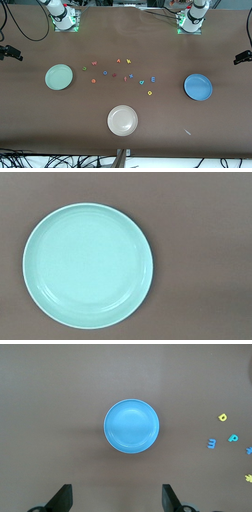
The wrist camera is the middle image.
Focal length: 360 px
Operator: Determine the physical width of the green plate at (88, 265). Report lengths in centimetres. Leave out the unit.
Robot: 19.9
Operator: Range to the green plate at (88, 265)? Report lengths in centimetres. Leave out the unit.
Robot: 56.4
